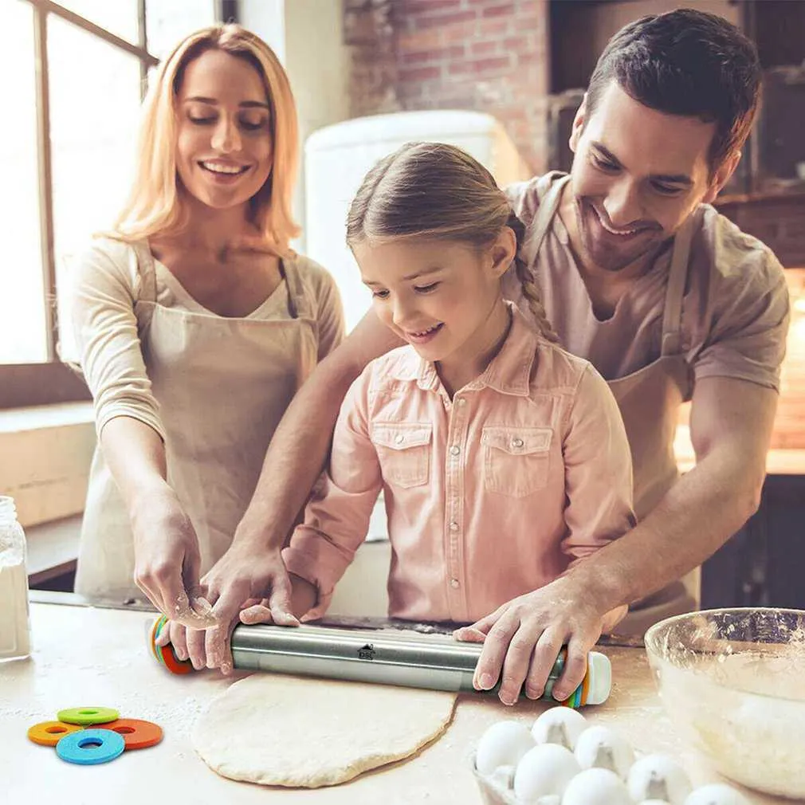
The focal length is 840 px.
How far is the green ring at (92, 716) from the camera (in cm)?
70.2
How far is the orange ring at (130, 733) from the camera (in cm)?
67.8
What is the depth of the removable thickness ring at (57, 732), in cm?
68.0
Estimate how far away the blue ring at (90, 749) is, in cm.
64.4
